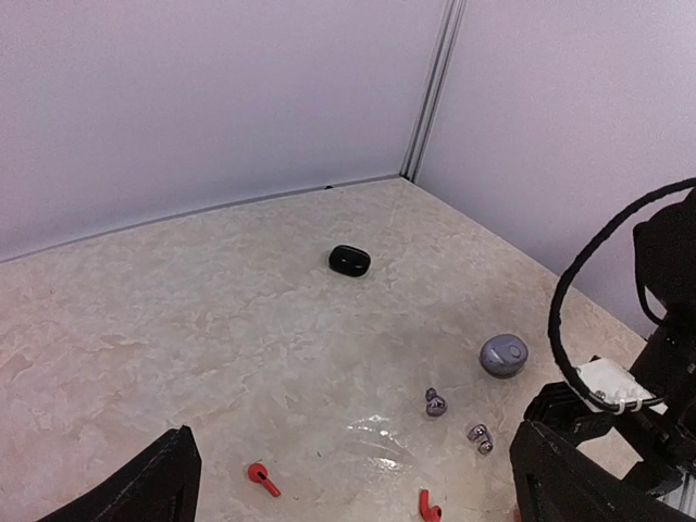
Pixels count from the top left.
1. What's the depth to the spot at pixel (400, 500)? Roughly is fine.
0.27 meters
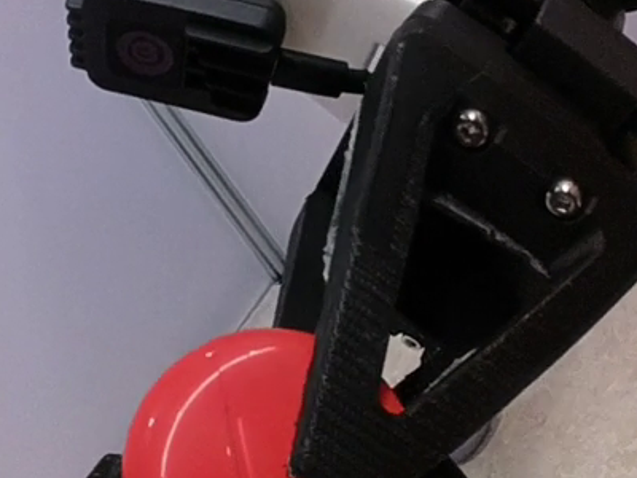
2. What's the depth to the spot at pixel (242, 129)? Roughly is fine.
0.84 meters
